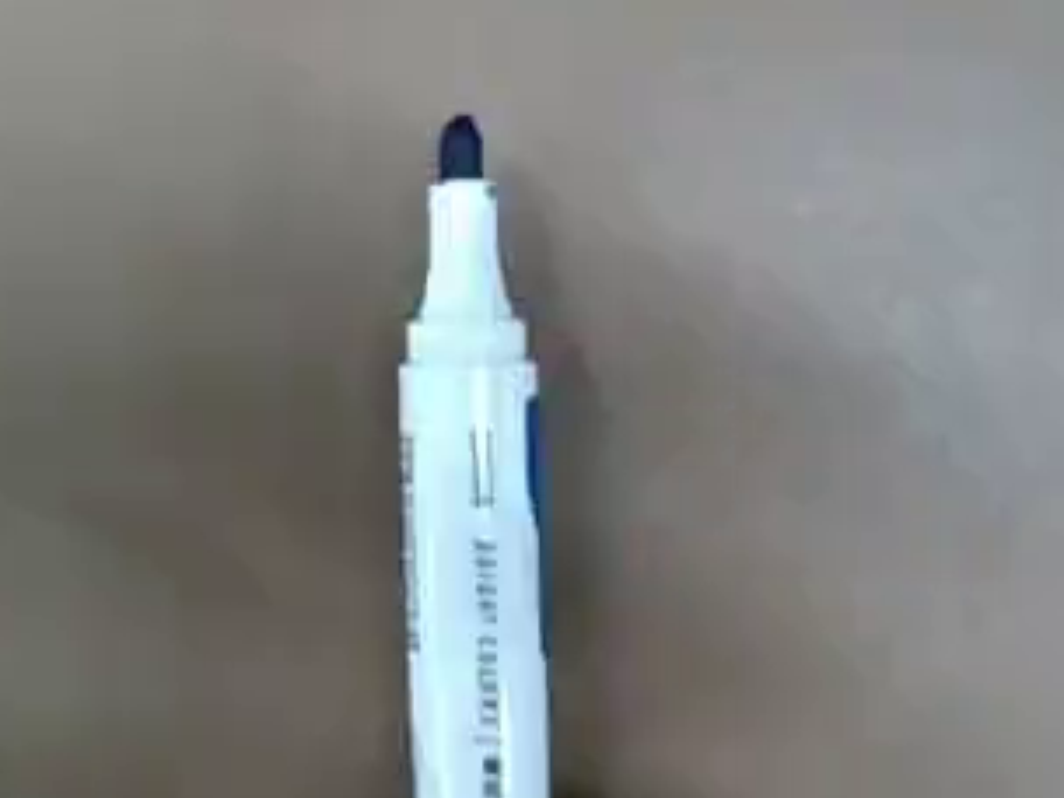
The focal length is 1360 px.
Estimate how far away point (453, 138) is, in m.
0.142
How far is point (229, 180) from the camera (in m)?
0.153
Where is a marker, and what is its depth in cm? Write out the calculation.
Pixel: (470, 519)
Edges: (406, 684), (546, 680)
Span in pixels = √((546 − 406)² + (684 − 680)²) = 140 px
Actual span ≈ 1.4 cm
Distance from the camera = focal length × actual span ÷ span in pixels = 1360 × 1.4 ÷ 140 = 13.6 cm
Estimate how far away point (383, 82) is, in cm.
15.1
